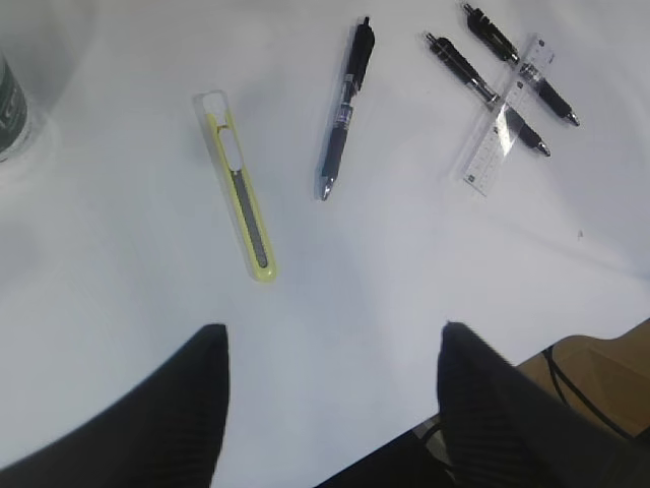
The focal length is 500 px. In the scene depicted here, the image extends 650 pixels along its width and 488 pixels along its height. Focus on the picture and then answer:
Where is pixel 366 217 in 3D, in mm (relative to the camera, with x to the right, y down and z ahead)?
(30, -7, 369)

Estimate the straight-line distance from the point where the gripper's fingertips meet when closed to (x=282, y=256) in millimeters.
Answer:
224

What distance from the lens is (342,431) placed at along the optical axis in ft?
1.120

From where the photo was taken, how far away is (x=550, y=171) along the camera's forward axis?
0.439 m

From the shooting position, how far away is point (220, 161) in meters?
0.332

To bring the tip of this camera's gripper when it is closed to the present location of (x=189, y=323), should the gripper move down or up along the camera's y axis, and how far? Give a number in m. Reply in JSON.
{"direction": "down", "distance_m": 0.029}

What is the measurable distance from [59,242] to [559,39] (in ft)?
1.456

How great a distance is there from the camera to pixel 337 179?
0.364 meters

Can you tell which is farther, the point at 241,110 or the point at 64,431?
the point at 241,110

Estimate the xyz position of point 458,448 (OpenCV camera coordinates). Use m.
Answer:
(0.028, 0.046, 0.105)

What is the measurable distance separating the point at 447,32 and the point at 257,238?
240mm

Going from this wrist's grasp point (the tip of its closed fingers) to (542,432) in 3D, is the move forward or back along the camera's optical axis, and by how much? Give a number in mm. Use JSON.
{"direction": "back", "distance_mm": 46}

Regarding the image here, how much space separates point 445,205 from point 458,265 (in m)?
0.048

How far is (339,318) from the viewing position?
351mm

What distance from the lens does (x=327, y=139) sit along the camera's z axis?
0.366 meters

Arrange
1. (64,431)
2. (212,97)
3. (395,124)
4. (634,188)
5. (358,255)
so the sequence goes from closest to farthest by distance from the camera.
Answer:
(64,431), (212,97), (358,255), (395,124), (634,188)

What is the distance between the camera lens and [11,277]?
0.929ft

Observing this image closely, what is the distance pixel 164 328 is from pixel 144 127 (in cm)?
12.7

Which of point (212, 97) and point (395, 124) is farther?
point (395, 124)

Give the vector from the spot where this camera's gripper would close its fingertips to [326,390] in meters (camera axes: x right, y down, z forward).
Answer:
(-0.002, 0.080, 0.220)

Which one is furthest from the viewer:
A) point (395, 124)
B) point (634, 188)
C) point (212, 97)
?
point (634, 188)

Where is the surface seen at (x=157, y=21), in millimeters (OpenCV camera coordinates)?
(-111, -135, 332)

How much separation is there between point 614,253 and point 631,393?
113.5cm

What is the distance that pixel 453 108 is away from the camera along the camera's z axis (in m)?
0.410

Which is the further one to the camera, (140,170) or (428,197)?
(428,197)

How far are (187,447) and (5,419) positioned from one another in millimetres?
246

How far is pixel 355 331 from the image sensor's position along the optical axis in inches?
13.94
